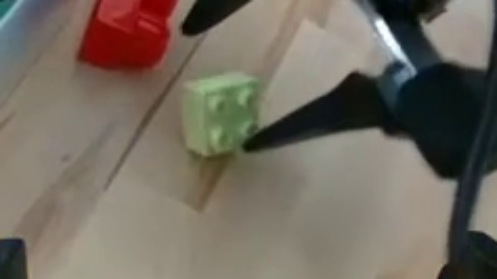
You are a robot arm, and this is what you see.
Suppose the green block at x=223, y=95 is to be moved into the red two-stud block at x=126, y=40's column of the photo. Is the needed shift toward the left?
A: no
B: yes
B: yes

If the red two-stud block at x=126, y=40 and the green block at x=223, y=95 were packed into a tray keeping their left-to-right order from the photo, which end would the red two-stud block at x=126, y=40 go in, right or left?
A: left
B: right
A: left

